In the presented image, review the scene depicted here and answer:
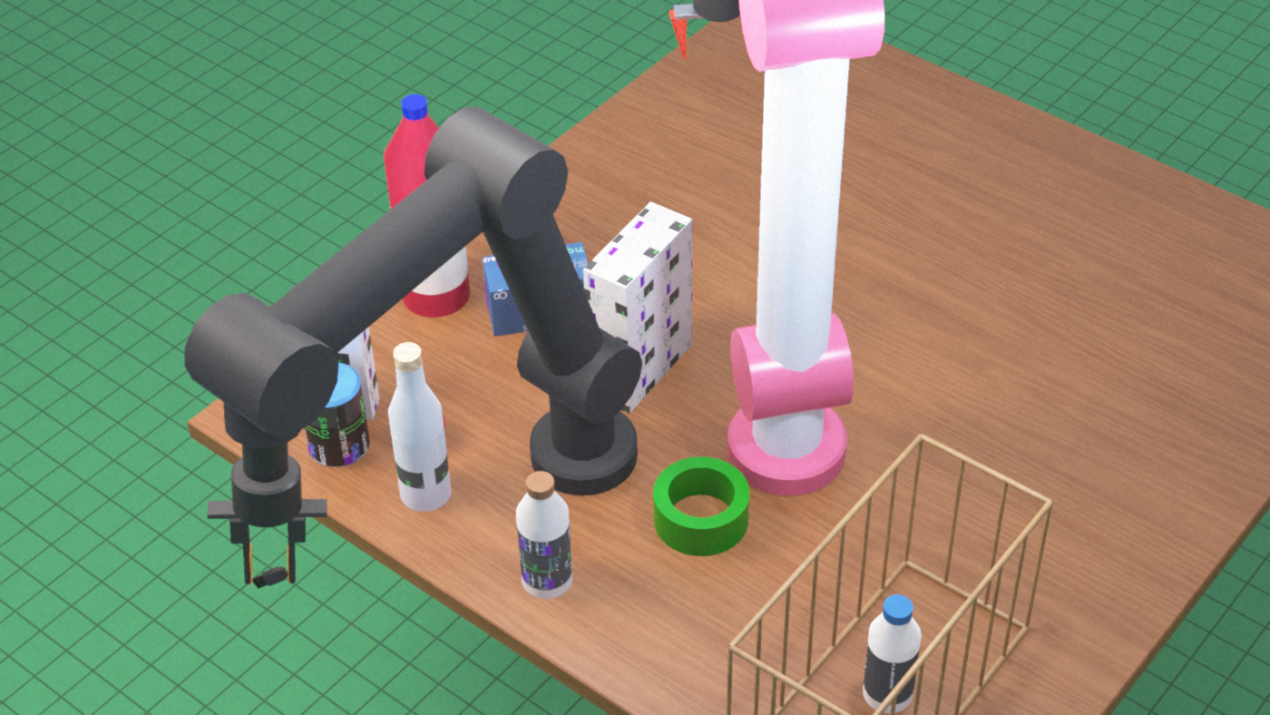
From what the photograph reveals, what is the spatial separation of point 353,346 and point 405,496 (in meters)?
0.188

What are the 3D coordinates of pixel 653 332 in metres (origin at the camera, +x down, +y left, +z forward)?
(-0.030, -0.022, 2.451)

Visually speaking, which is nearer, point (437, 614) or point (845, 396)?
point (845, 396)

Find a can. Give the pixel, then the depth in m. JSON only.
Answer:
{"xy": [340, 424], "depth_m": 2.376}

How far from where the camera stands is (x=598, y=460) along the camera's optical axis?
2383 millimetres

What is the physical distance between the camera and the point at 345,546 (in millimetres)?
3144

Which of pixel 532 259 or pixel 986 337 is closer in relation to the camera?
pixel 532 259

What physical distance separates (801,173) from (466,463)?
0.599 m

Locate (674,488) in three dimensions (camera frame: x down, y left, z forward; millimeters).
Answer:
(151, -46, 2358)

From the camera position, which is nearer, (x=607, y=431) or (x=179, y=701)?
(x=607, y=431)

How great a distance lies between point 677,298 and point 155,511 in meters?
1.129

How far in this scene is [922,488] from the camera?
2.390 m

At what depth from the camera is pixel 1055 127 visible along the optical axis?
286.6 cm

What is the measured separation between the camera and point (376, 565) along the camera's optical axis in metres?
3.117

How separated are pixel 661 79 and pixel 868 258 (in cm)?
47.5

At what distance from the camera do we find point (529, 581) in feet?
7.451

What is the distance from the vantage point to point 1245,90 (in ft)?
12.861

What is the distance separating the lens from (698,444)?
2447 mm
